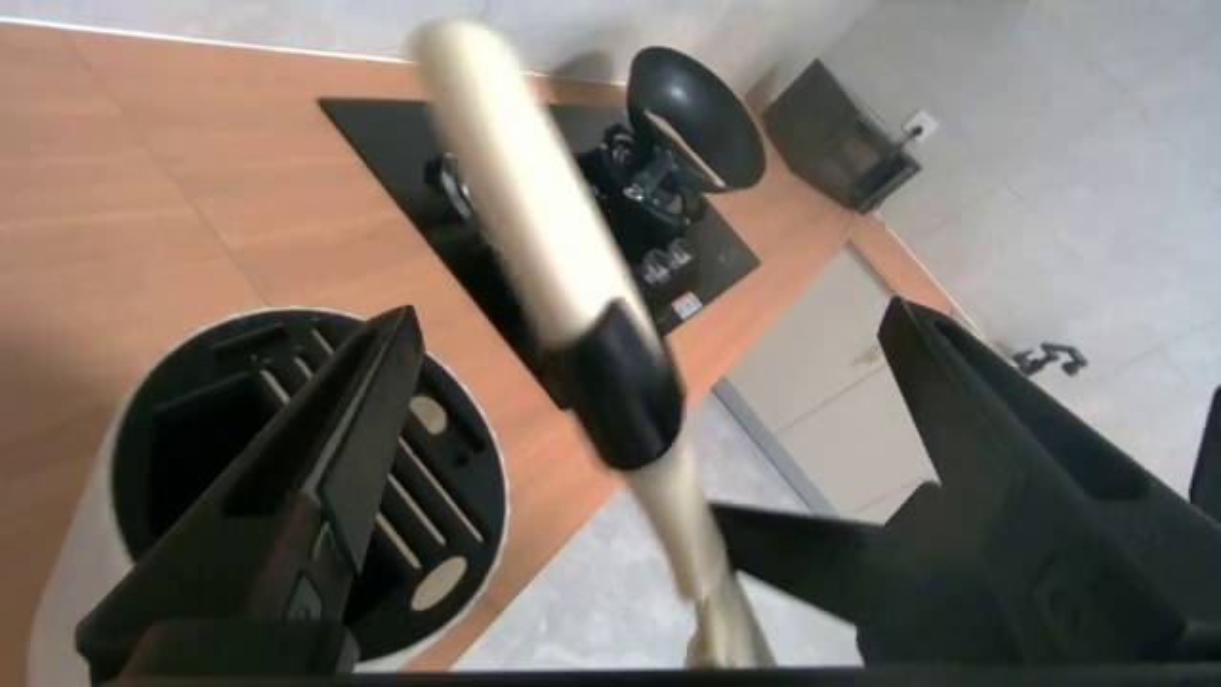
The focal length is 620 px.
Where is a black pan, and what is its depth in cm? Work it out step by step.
Pixel: (689, 115)
Opposite edges: (630, 68), (758, 180)
Size in pixels = sqrt((758 - 630)^2 + (180 - 68)^2) = 170 px
Real size ≈ 24.2 cm
Distance from the camera = focal length * real size / size in pixels = 620 * 24.2 / 170 = 88.3 cm
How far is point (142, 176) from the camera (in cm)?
41.8
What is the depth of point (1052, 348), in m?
1.549
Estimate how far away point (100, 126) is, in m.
0.418
